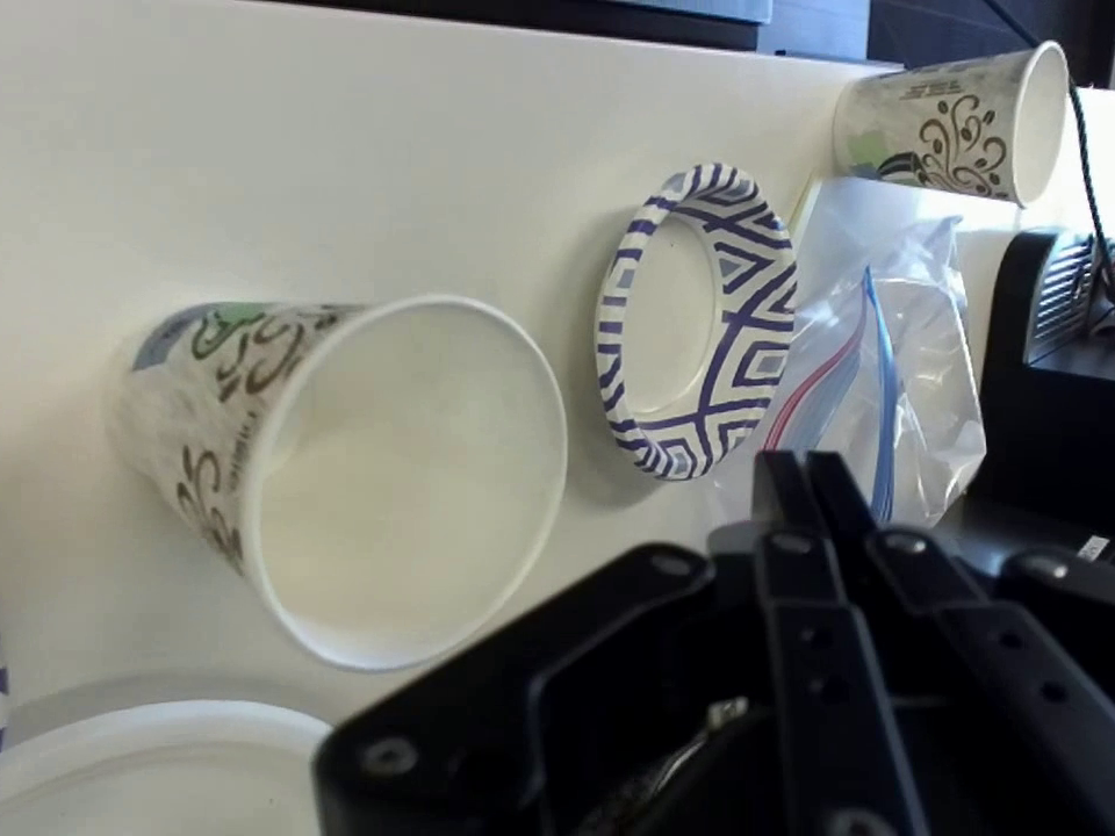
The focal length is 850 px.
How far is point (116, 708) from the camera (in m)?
0.27
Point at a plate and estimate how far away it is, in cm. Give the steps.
Pixel: (677, 437)
Edges: (664, 479), (724, 165)
Span in pixels = √((724 − 664)² + (479 − 165)²) = 320 px
True span ≈ 14.6 cm
Depth = focal length × true span ÷ span in pixels = 850 × 14.6 ÷ 320 = 38.8 cm
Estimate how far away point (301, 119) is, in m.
0.27
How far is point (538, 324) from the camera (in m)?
0.37
